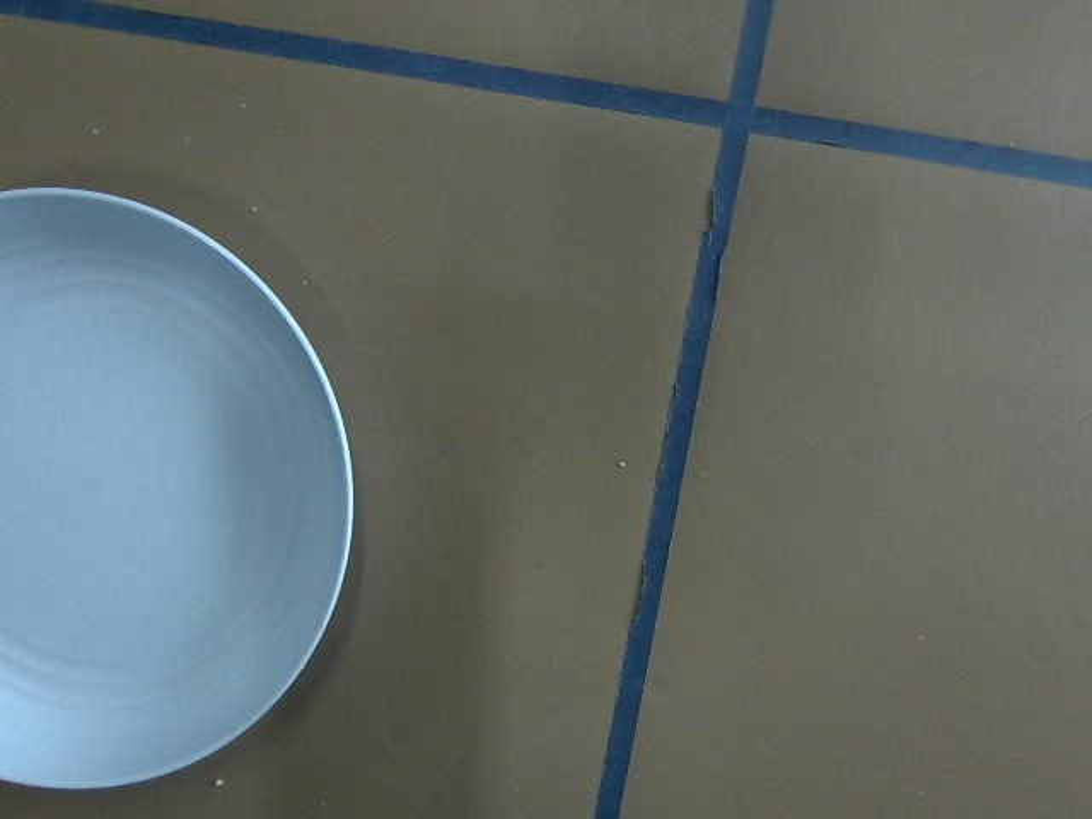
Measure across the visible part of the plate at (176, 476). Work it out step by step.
Real span ≈ 21.2 cm
Edge pixels: (176, 219), (176, 768)
Apparent span = 768 − 219 = 549 px
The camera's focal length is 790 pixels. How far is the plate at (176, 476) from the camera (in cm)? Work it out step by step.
Distance from the camera = focal length × real span / apparent span = 790 × 21.2 / 549 = 30.5 cm
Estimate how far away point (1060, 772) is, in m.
0.32
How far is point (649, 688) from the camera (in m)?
0.32
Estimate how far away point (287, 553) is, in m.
0.31
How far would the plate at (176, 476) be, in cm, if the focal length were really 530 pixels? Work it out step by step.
Distance from the camera = focal length × real span / apparent span = 530 × 21.2 / 549 = 20.5 cm
